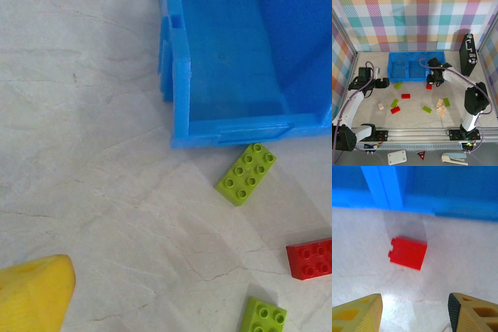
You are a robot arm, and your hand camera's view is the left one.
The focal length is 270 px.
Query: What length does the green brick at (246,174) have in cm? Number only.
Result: 7
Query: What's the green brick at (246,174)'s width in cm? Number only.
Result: 3
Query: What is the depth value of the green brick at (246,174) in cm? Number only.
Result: 27
